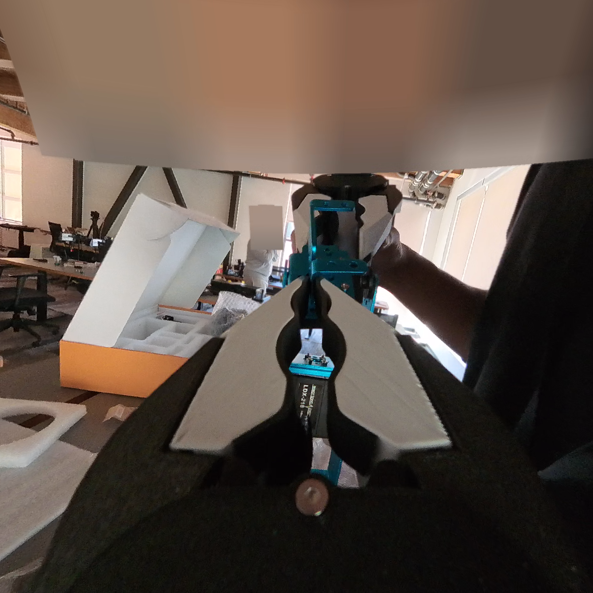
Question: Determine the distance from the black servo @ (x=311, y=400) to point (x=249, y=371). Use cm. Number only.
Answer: 11.6

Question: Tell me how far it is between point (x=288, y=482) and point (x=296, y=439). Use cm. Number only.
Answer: 4.3

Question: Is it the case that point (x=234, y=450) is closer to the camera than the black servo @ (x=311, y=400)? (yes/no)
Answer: Yes

